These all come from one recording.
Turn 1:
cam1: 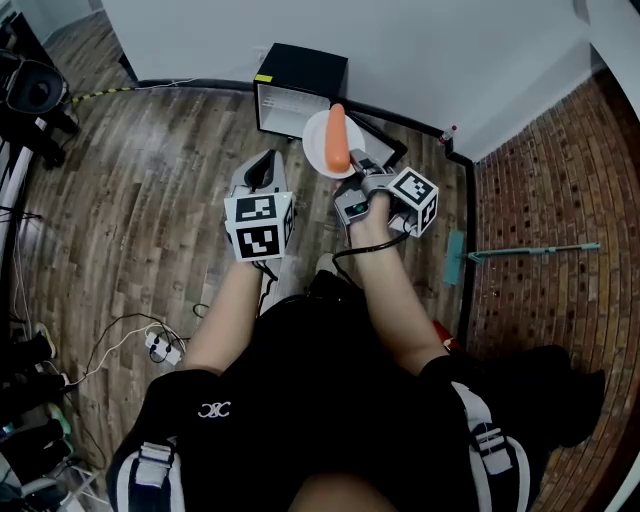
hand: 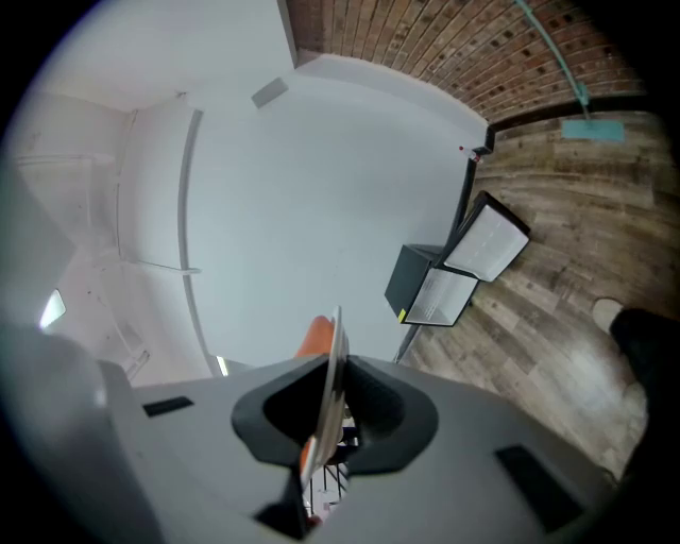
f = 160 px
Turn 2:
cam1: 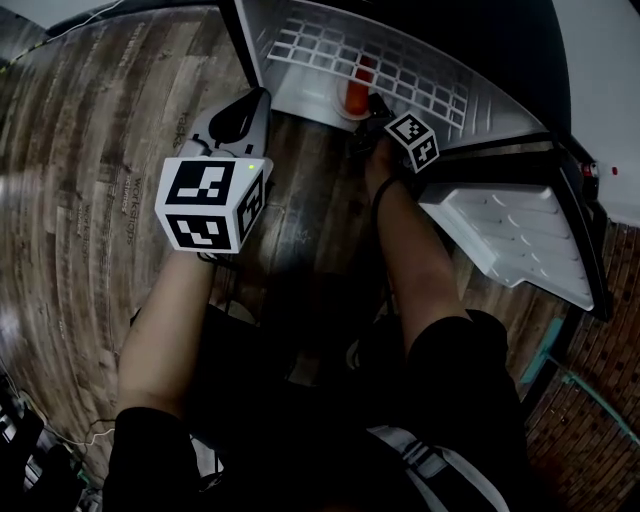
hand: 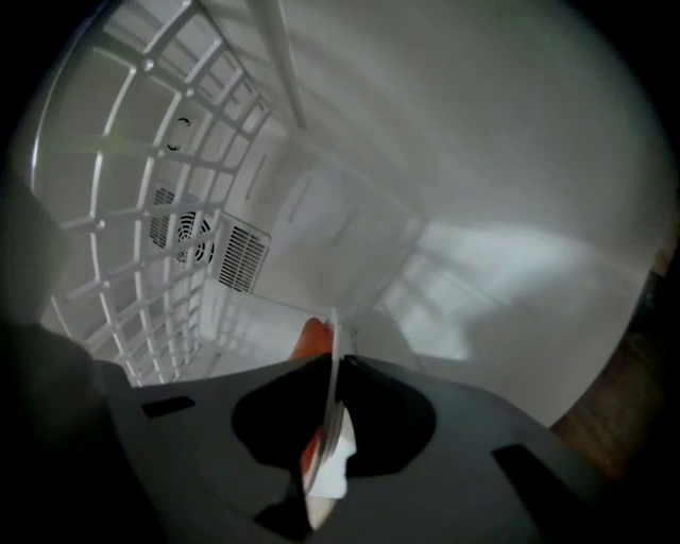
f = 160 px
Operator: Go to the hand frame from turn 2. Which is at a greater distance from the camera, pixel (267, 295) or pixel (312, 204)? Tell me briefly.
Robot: Checking pixel (267, 295) against pixel (312, 204), the farther from the camera turns out to be pixel (267, 295).
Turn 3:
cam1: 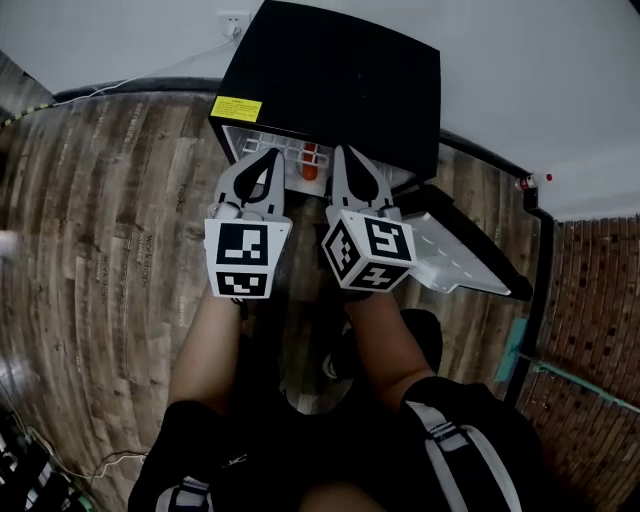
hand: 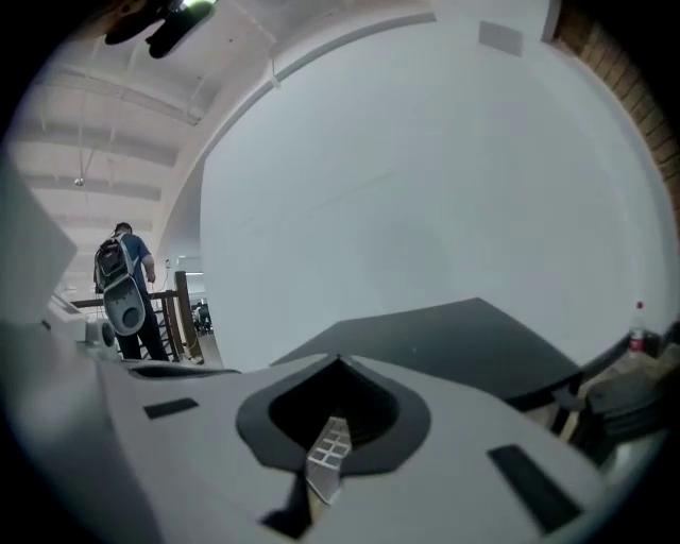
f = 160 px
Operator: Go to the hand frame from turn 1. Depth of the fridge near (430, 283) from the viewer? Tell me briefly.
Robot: The fridge near (430, 283) sits 101.2 centimeters from the camera.
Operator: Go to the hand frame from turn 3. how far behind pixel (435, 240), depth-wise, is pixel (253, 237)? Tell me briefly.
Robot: Relative to pixel (435, 240), pixel (253, 237) is further back by 31.3 centimeters.
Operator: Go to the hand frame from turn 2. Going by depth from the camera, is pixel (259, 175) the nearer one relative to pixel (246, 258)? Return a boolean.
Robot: true
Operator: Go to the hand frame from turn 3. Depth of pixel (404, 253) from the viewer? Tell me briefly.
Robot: The camera is separated from pixel (404, 253) by 42.7 centimeters.
